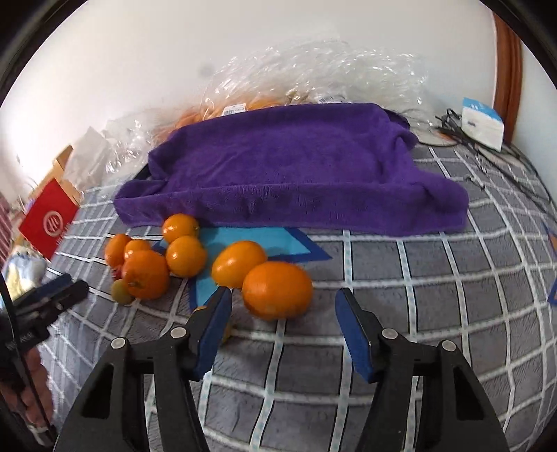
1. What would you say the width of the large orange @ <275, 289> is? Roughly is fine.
4 cm
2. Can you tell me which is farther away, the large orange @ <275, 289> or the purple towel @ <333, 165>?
the purple towel
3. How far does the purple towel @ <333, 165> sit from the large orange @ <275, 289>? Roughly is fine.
15 cm
